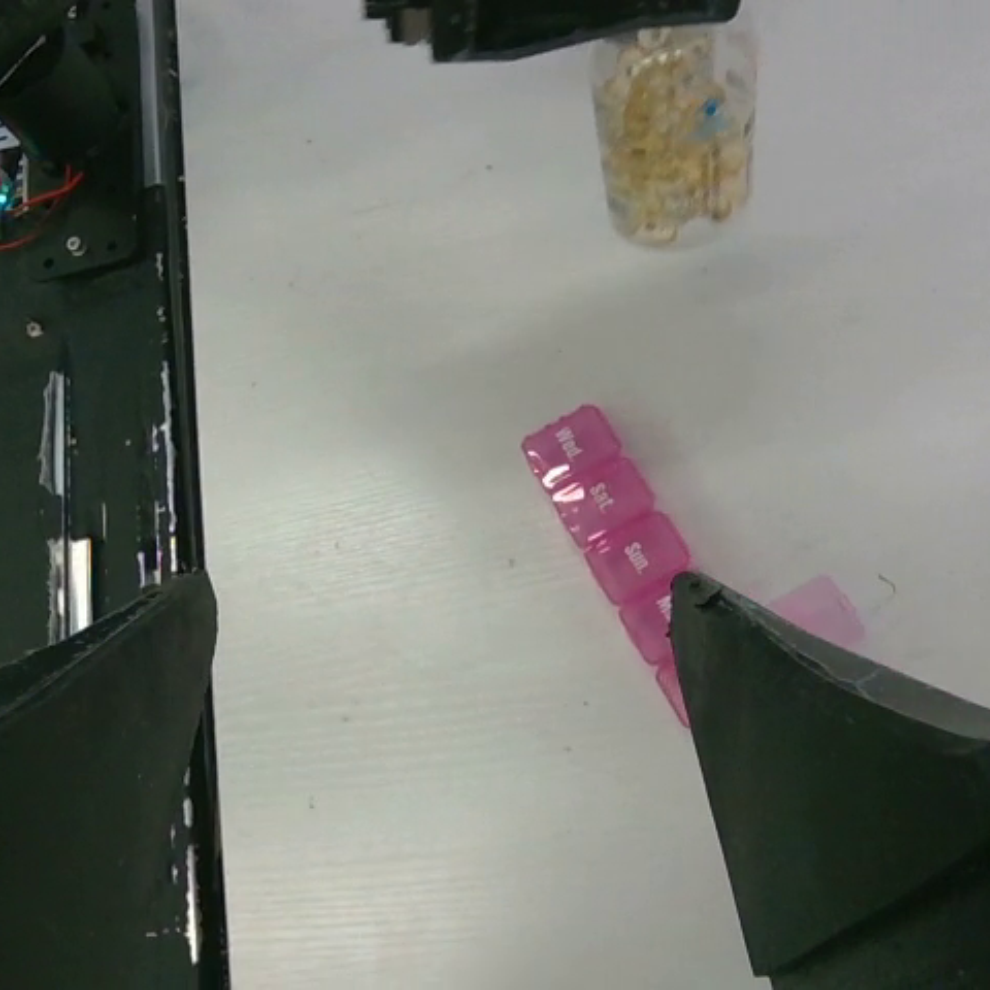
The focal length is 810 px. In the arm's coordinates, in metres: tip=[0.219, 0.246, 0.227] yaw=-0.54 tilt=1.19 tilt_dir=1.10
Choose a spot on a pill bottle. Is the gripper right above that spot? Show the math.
Pill bottle: pixel (673, 87)
Where the gripper would land: (530, 675)
Error right in the picture ≈ 0.059 m
Error up in the picture ≈ 0.154 m
Picture right, in the arm's axes = (cos(yaw), sin(yaw)) = (cos(-0.54), sin(-0.54)) = (0.858, -0.514)
Picture up, in the arm's axes = (-sin(yaw), cos(yaw)) = (0.514, 0.858)
Move = error right · picture right + error up · picture up = 0.059 · (0.858, -0.514) + 0.154 · (0.514, 0.858) = (0.130, 0.102) m
New position = tip + move = (0.219, 0.246) + (0.130, 0.102) = (0.349, 0.348) m
Length of the move = √(0.130² + 0.102²) = 0.165 m
Lined up (within 0.02 m)? 0.165 ≥ 0.02, so no
